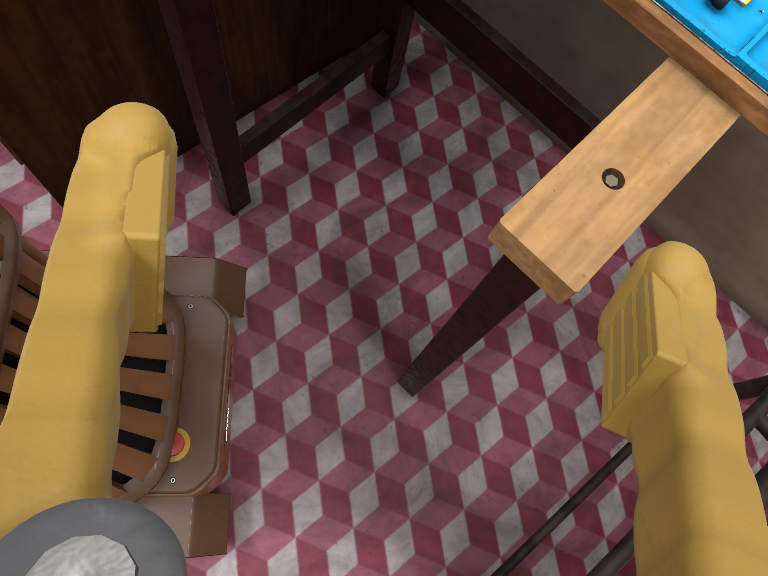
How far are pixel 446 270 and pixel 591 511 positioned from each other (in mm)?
514

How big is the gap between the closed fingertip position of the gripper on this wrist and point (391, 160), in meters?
1.141

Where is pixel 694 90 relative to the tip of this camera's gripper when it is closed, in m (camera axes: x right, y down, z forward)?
(0.228, -0.135, 0.314)

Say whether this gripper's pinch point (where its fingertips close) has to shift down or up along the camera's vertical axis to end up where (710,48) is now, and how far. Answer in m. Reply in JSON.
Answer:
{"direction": "up", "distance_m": 0.163}

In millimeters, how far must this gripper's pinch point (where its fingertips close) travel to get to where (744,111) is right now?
421

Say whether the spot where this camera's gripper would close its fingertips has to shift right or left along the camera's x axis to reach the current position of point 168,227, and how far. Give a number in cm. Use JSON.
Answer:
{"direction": "left", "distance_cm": 5.1}

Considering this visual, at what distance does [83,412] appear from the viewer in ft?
0.224

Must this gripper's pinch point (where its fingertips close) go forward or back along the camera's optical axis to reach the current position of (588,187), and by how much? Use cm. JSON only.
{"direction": "forward", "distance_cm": 27.5}

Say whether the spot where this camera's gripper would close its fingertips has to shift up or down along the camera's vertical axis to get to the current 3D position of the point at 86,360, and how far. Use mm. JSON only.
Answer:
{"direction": "down", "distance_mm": 22}

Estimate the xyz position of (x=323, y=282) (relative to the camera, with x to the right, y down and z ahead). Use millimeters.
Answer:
(-116, -11, 1144)

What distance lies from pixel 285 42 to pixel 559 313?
2.447 feet

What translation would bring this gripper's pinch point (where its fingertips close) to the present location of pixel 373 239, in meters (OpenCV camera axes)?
(-0.026, -0.083, 1.051)

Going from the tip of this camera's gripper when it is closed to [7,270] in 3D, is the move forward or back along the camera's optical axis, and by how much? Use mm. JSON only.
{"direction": "forward", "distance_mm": 409}

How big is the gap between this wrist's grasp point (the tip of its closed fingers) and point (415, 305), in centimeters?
102.0

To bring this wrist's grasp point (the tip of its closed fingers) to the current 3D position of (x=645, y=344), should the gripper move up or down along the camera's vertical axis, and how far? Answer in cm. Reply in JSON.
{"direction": "down", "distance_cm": 2.4}

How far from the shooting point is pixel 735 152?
1.007 metres

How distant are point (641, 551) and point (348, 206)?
113.6 centimetres

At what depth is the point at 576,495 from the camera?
92.3 centimetres

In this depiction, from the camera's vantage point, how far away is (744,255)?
1140 mm

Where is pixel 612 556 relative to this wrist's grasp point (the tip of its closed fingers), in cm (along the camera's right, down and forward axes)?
(24.6, 30.9, 52.3)
